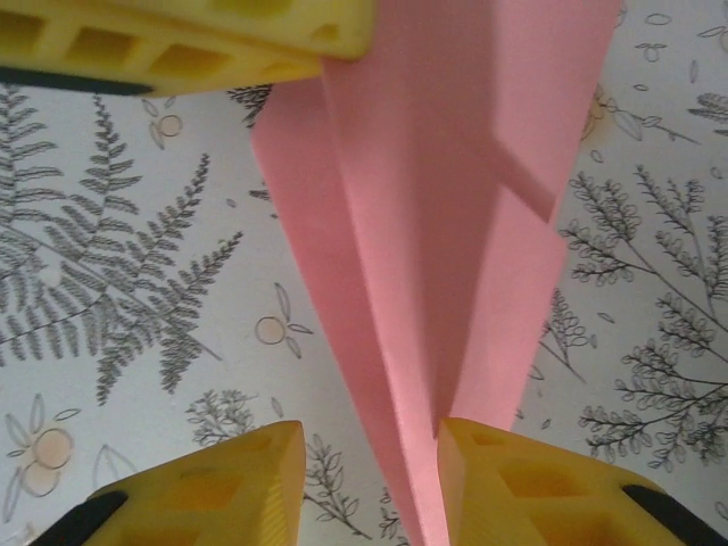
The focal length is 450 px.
Pixel column 193, row 164 is how far from the camera (cm)? A rough figure will do. Number only.
14
Pixel column 290, row 44 is how far from the camera (cm)? A rough figure will do. Number only.
7
Pixel column 592, row 265 is how far from the camera (cm)? A rough figure will do. Number only.
13
Pixel column 332, row 263 is how far from the camera (cm)? A rough figure will do. Number only.
13
Pixel column 683, row 142 is how far from the camera (cm)? A rough figure will do. Number only.
14
Pixel column 84, row 253 is how far from the camera (cm)? A rough figure will do. Number only.
13
Find the real distance, not the image one, between pixel column 19, row 101 and pixel column 683, row 142. Use cm. A rough figure will do. Number only.
21
